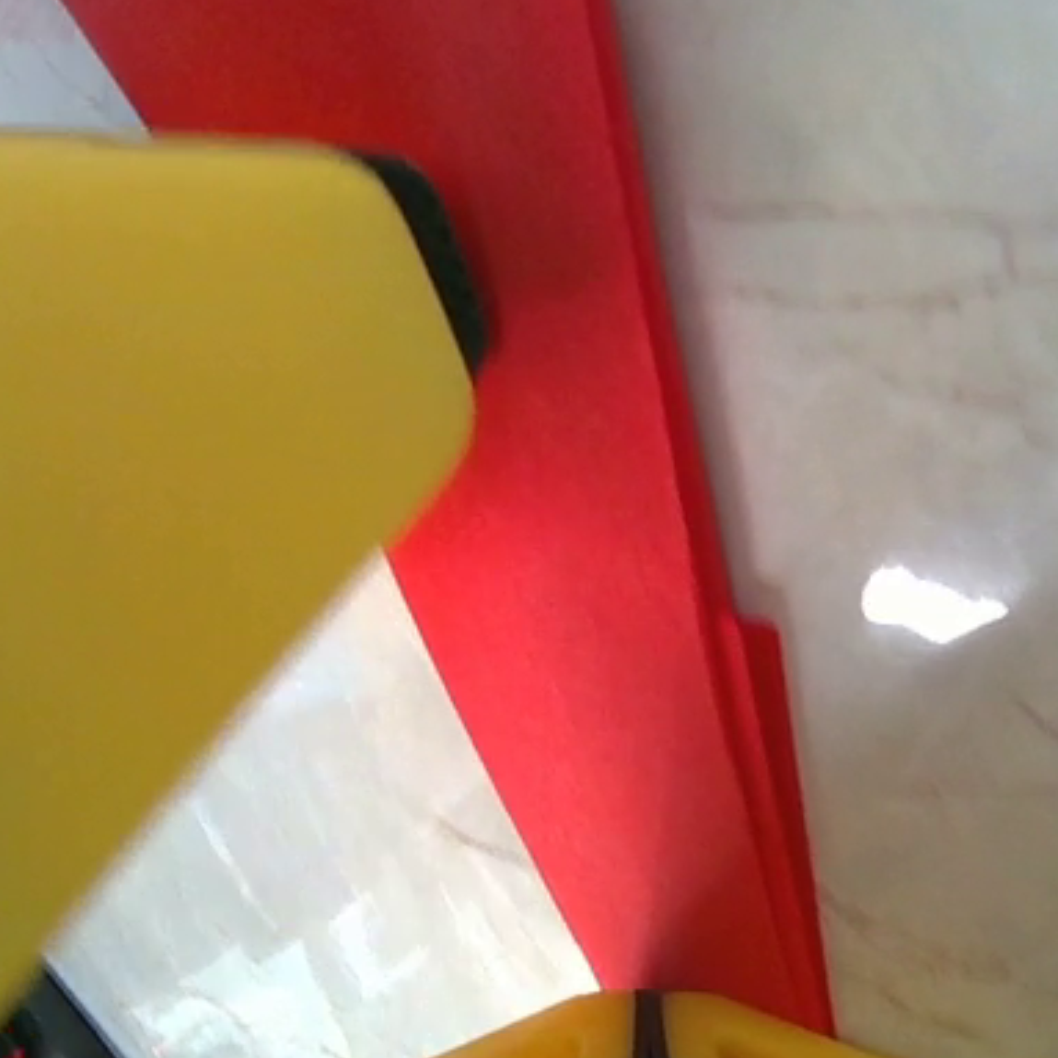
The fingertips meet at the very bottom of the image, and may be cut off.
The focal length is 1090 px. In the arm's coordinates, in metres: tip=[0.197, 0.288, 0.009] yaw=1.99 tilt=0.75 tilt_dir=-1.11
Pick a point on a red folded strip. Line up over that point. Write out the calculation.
Red folded strip: pixel (595, 526)
Going straight down, the gripper lands at: (675, 1030)
Error right in the image ~ -0.004 m
Error up in the image ~ 0.047 m
Image right, in the arm's axes = (cos(yaw), sin(yaw)) = (cos(1.99), sin(1.99)) = (-0.407, 0.913)
Image up, in the arm's axes = (-sin(yaw), cos(yaw)) = (-0.913, -0.407)
Move = error right * image right + error up * image up = -0.004 * (-0.407, 0.913) + 0.047 * (-0.913, -0.407) = (-0.041, -0.023) m
Goal = tip + move = (0.197, 0.288) + (-0.041, -0.023) = (0.156, 0.265) m
Length of the move = sqrt((-0.041)**2 + (-0.023)**2) = 0.047 m
Lined up to begin with (within 0.02 m)? 0.047 >= 0.02, so no
